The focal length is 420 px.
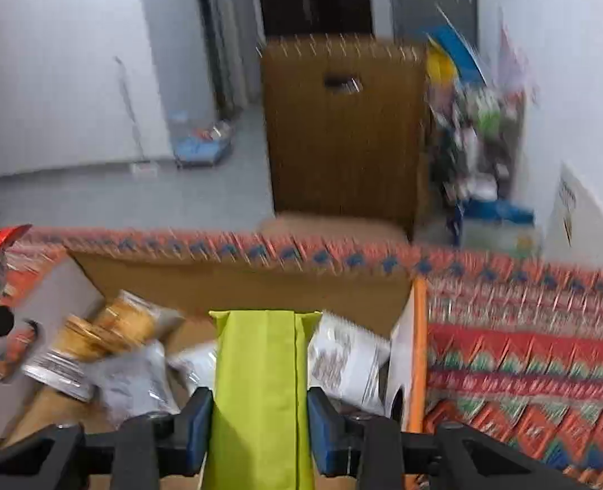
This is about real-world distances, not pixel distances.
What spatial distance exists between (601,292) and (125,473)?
18.68 inches

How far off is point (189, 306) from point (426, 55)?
0.806 metres

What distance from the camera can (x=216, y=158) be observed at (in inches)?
105.85

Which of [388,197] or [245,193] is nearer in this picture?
[388,197]

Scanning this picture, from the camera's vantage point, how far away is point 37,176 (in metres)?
3.021

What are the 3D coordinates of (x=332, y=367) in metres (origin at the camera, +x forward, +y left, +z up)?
(0.280, -0.022, -0.084)

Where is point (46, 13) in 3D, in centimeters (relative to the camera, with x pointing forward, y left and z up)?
(218.1, 169.4, 170.1)

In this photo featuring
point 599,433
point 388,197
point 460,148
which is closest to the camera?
point 599,433

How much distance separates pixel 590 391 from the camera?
268mm

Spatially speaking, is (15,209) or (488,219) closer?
(488,219)

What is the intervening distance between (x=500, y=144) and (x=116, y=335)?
1.767m

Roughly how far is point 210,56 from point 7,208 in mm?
2051

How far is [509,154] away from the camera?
1.671m

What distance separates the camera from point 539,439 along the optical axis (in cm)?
24.0

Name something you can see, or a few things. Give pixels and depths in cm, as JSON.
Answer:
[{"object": "lime green packet", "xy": [261, 400], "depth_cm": 12.7}, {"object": "box", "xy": [247, 279], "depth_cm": 32.5}]

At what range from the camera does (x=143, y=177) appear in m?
2.648

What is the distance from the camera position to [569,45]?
3.248 feet

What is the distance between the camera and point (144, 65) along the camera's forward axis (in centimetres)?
236.1
